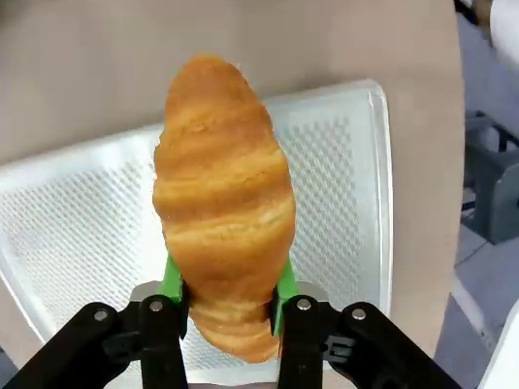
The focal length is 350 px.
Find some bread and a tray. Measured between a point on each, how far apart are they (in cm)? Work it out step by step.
Bread: pixel (226, 205), depth ≈ 11.0 cm
Tray: pixel (63, 214), depth ≈ 30.3 cm
Gap across the image ≈ 15.7 cm
Depth gap = 30.3 - 11.0 = 19.3 cm
Distance = √(gap across the image² + depth gap²) = √(15.7² + 19.3²) = 24.9 cm
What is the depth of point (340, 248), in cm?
30.6
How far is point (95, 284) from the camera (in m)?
0.331
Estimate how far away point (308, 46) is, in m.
0.247
